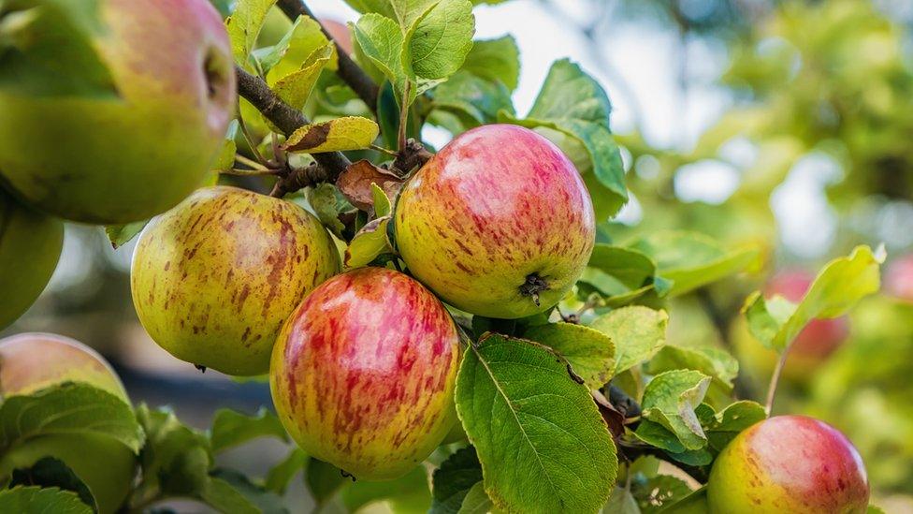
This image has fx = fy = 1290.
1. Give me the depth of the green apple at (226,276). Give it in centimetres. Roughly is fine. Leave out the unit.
44
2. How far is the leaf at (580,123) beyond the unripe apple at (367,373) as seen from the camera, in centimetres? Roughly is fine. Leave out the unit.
11
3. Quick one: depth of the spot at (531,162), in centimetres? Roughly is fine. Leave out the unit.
43
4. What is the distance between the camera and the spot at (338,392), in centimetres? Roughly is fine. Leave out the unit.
42
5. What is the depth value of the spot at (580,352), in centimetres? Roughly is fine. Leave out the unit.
46
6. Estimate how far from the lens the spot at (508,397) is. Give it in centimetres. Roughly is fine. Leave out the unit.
44
